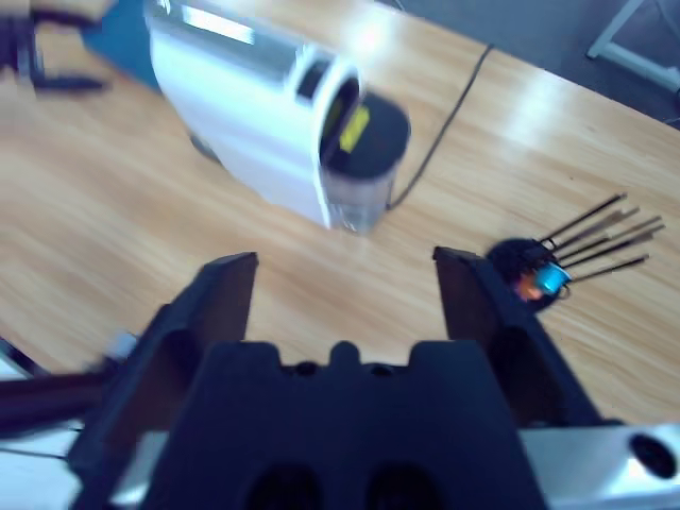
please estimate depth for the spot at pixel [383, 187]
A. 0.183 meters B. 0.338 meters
B. 0.338 meters
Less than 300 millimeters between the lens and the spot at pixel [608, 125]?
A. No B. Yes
A. No
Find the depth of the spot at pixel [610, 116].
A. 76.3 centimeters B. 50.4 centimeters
B. 50.4 centimeters
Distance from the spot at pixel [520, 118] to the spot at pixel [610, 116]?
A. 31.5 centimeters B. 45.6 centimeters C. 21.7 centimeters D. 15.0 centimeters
D. 15.0 centimeters
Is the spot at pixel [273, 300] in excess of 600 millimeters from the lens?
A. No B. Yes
A. No
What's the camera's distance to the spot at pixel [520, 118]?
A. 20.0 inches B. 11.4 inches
A. 20.0 inches
